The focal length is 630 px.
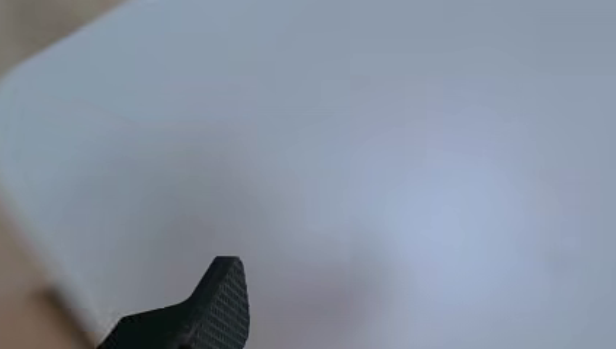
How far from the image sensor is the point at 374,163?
0.375 meters

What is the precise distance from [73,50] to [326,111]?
141 mm

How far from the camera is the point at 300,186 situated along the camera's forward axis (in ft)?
1.230

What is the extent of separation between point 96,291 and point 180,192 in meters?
0.073

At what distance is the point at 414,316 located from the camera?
371 millimetres

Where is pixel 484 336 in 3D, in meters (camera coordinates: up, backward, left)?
(-0.099, -0.370, -0.108)

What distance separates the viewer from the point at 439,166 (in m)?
0.374

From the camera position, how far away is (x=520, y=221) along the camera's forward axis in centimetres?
37.2

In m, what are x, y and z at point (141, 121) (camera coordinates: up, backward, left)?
(0.028, -0.376, 0.090)

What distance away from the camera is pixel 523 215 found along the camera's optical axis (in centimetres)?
37.3

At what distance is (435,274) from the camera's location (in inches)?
14.64

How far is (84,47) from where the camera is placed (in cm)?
37.9

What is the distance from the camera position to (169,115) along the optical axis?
0.377m

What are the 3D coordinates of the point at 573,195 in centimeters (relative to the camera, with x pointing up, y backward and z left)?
(-1.2, -37.4, -16.5)

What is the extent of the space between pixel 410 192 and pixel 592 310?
13.9cm

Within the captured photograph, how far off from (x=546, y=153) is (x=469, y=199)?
2.23 inches

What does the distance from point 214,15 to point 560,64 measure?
0.206 meters

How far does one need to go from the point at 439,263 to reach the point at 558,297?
0.080 m
